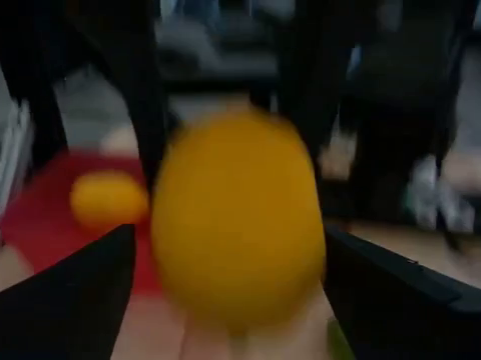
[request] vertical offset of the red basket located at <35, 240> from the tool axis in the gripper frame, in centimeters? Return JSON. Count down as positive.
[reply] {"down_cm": 7.2}
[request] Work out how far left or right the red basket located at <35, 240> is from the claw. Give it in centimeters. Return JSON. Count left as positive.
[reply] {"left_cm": 13.4}
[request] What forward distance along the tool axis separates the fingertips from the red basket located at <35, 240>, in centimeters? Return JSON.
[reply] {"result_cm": 11.8}
